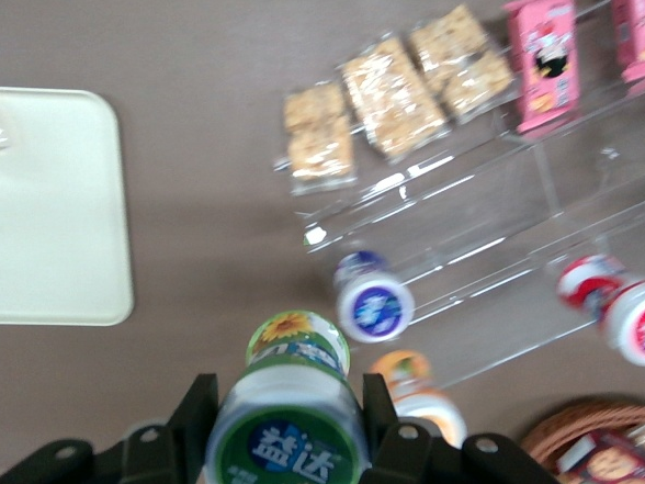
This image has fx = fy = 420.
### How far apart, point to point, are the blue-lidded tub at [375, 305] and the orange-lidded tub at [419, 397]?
about 2.9 in

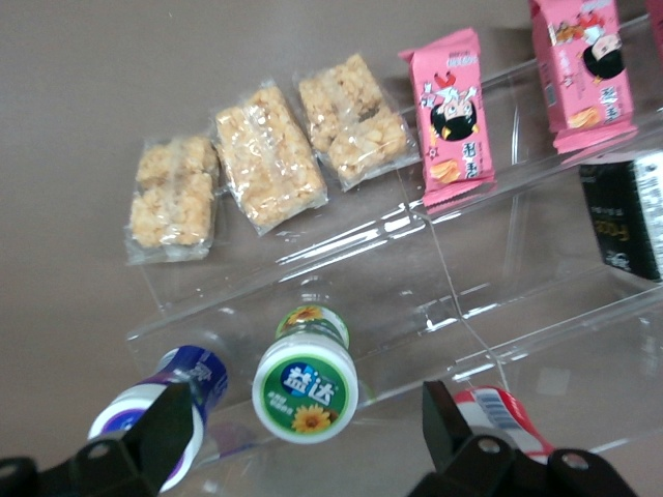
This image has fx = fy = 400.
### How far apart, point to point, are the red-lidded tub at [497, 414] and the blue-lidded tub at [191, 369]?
about 7.2 in

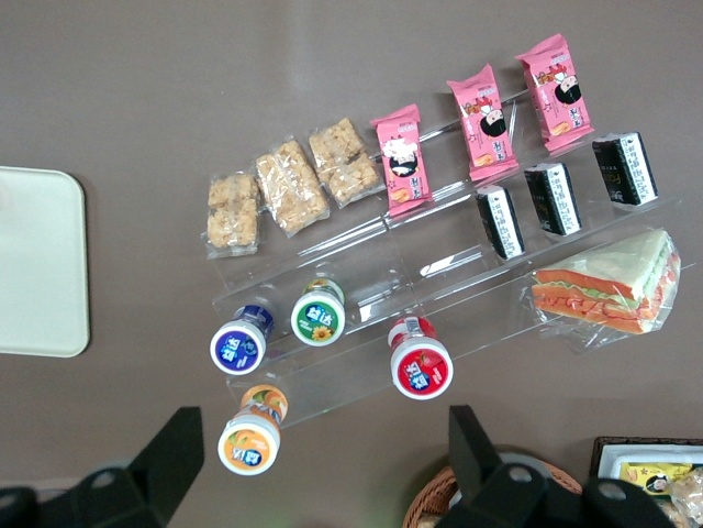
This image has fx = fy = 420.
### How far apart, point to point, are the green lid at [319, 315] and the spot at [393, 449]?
about 13.0 in

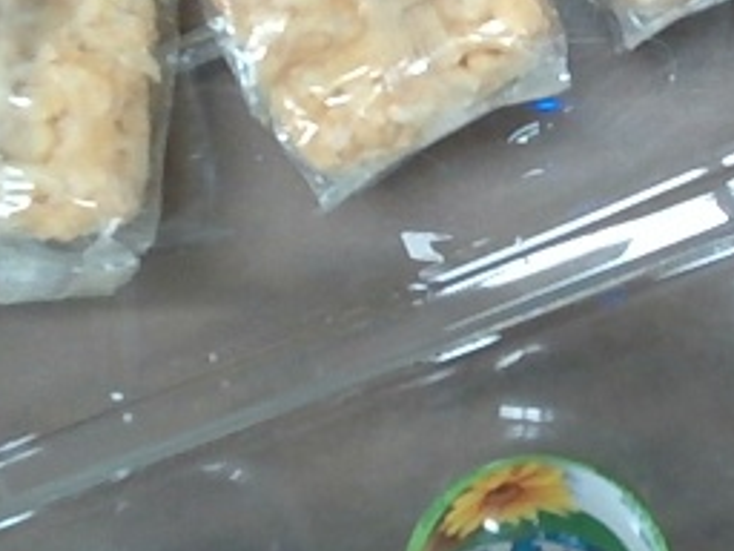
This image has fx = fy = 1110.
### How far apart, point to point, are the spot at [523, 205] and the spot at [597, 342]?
about 1.6 in

